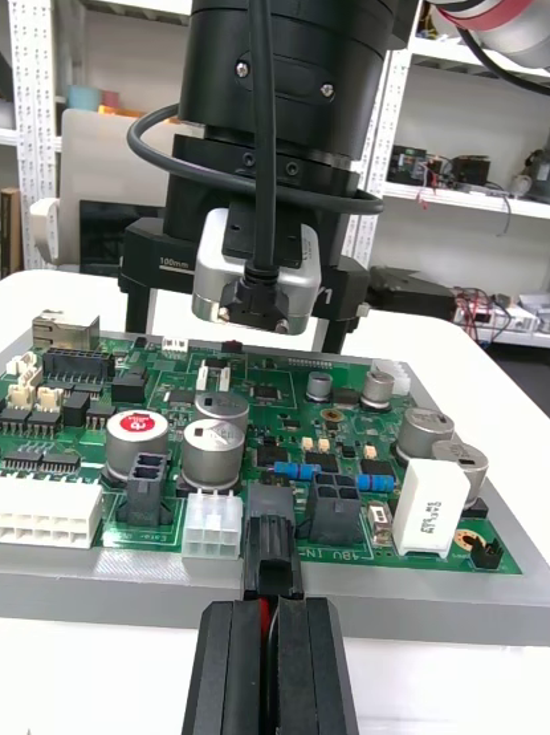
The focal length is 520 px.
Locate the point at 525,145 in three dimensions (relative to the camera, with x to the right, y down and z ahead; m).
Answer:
(1.264, -1.122, 2.609)

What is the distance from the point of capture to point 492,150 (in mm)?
2609

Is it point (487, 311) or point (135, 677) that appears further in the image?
point (487, 311)

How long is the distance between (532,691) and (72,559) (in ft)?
0.42

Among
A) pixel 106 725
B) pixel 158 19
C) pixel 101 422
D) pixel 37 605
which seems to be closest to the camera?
pixel 37 605

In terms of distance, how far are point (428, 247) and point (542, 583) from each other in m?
2.75

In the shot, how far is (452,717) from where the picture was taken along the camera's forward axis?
13.7 cm

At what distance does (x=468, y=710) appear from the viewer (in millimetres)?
137

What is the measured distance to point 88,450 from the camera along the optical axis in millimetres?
163

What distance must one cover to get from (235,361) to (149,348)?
4.2cm

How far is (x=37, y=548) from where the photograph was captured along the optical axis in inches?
4.69

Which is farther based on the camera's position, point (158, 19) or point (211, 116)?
point (158, 19)

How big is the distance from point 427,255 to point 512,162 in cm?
62.4

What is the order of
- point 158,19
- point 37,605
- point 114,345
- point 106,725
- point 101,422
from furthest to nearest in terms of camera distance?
point 158,19 → point 114,345 → point 101,422 → point 106,725 → point 37,605

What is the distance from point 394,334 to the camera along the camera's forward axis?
2.613 ft

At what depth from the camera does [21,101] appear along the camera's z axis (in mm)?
2029

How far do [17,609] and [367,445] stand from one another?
0.380ft

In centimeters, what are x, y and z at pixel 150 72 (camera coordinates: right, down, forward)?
(-55.6, -131.9, 234.4)

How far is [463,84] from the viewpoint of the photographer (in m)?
2.47

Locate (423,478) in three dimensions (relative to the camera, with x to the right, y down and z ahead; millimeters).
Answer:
(35, 26, 121)

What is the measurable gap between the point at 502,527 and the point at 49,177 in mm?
2347

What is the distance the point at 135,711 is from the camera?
0.14m

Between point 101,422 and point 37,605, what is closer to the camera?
point 37,605
